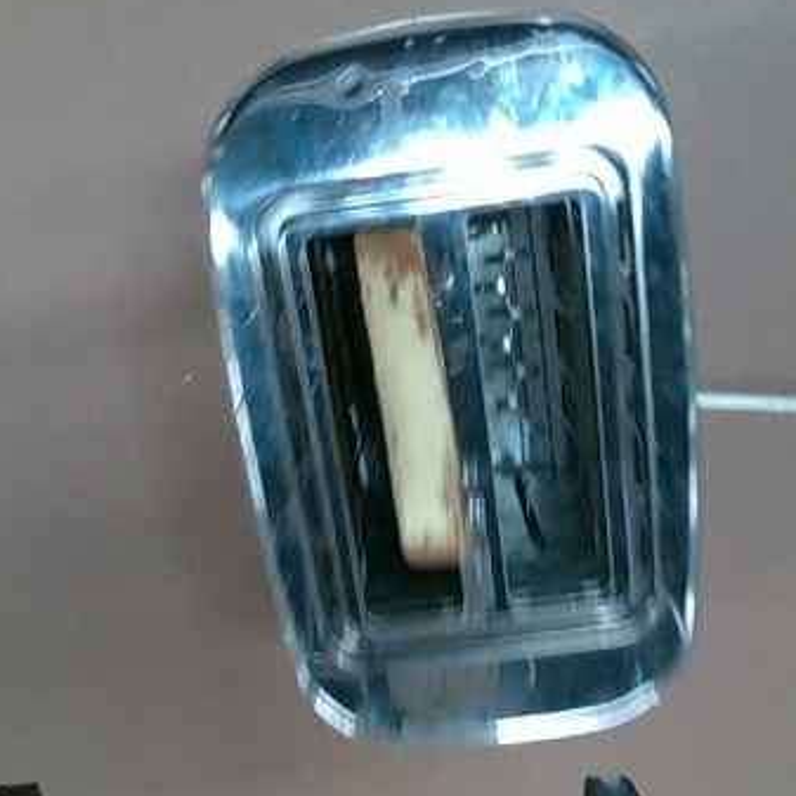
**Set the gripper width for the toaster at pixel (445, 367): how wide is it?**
15.2 cm

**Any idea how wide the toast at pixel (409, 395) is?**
2.2 cm

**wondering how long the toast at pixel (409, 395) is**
11.5 cm

